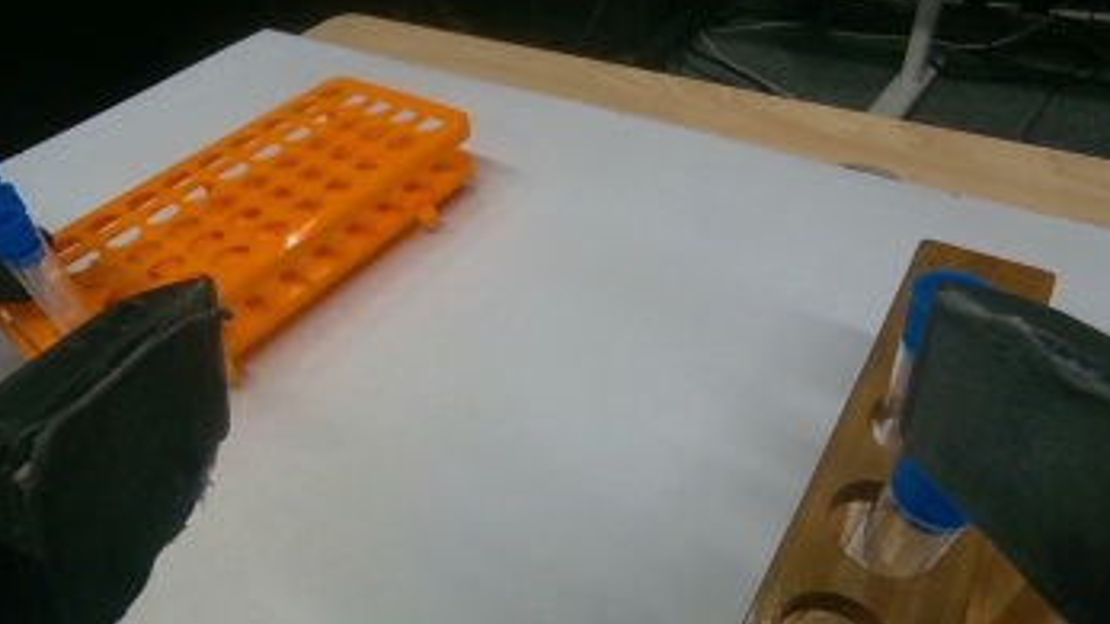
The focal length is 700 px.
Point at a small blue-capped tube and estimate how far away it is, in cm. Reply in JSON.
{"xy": [4, 228], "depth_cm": 24.1}
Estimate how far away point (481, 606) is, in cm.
23.3
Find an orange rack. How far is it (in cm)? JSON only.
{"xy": [270, 212], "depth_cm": 34.7}
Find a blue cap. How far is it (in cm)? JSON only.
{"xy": [929, 510], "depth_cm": 12.6}
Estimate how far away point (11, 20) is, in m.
0.958
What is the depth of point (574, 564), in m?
0.240
